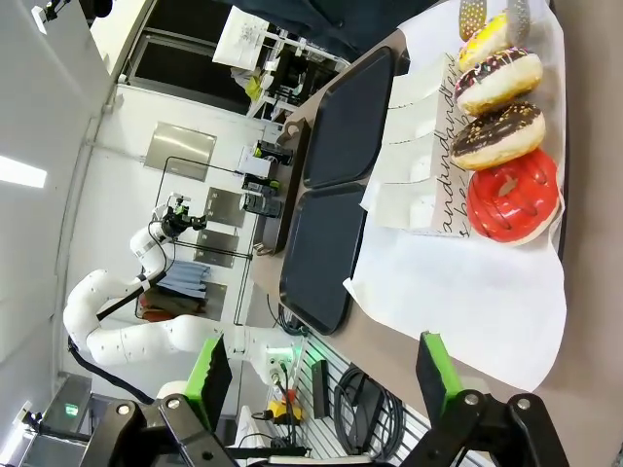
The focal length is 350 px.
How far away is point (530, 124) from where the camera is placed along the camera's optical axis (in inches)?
8.77

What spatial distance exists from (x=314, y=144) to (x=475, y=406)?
827mm

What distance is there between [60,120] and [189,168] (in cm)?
150.8

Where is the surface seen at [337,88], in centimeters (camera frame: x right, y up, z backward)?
(6.1, 37.0, -80.0)

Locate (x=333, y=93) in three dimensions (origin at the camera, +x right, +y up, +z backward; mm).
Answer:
(52, 362, -819)

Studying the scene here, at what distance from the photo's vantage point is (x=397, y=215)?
0.418 metres

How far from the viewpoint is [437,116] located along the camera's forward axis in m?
0.340

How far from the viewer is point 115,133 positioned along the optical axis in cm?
334.8

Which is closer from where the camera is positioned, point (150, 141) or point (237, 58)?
point (237, 58)

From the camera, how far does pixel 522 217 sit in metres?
0.241

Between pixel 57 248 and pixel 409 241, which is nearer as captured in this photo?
pixel 409 241

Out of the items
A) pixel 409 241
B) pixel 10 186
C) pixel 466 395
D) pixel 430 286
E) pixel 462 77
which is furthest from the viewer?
pixel 10 186

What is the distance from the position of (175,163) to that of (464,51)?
3723 mm

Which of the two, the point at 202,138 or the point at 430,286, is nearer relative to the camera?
the point at 430,286

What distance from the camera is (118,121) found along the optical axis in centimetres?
333.7

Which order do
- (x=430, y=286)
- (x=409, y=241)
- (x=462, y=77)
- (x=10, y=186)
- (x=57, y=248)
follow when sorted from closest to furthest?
(x=462, y=77) → (x=430, y=286) → (x=409, y=241) → (x=10, y=186) → (x=57, y=248)

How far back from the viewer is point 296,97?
2780 millimetres

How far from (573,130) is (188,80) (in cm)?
405.1

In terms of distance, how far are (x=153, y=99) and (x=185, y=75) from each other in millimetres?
458

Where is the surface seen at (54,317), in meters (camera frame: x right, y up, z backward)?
(-2.870, -0.859, -3.110)

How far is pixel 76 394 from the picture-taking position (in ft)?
10.231

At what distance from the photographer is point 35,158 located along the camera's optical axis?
2.247 m

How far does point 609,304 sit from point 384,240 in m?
0.299
